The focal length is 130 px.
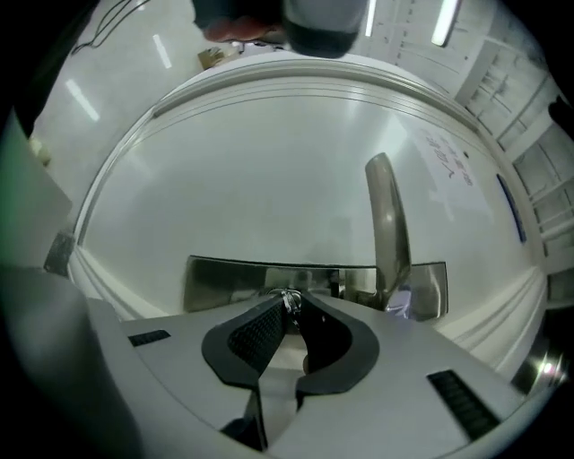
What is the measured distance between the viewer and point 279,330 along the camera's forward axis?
0.094 metres

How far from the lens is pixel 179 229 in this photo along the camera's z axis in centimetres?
16.6

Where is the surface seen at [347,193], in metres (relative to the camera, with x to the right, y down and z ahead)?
(0.076, -0.046, 0.167)

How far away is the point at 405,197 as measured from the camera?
0.159 m

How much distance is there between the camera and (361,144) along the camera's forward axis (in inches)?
7.80

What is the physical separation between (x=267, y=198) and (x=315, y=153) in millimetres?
106

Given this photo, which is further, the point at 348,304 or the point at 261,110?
the point at 261,110

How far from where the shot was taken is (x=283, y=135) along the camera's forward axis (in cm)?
21.4

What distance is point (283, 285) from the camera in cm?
13.3

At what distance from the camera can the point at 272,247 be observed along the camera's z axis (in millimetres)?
149

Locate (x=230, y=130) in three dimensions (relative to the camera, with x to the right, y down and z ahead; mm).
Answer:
(-124, -206, 236)

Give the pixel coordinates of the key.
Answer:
(289, 302)

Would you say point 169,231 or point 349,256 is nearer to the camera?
point 349,256

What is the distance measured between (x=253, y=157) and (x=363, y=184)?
6.80 inches

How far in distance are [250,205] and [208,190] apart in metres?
0.080

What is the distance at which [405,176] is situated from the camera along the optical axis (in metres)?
0.172

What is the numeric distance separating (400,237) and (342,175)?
0.131m

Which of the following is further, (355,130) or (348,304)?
(355,130)
